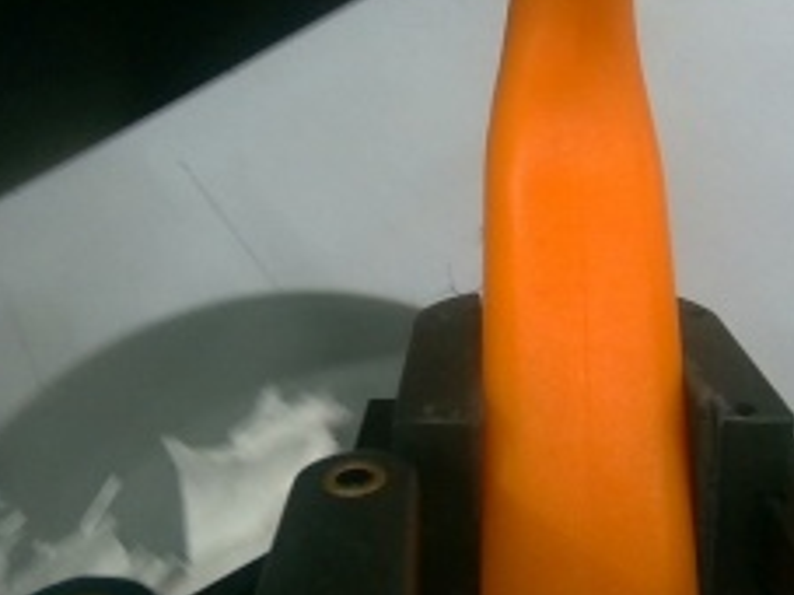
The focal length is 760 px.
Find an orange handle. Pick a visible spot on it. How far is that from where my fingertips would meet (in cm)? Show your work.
Where the fingertips would meet: pixel (551, 372), depth ≈ 11.2 cm
Orange handle: pixel (589, 523), depth ≈ 7.8 cm
Ahead = object depth − fingertip depth = 7.8 − 11.2 = -3.4 cm
Right of the fingertips ≈ 0.1 cm
Down from the fingertips ≈ 1.3 cm
Distance = √(ahead² + right² + down²) = √((-3.4)² + 0.1² + 1.3²) = 3.6 cm
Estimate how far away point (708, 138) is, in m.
0.294
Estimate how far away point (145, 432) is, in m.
0.247
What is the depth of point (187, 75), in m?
0.399
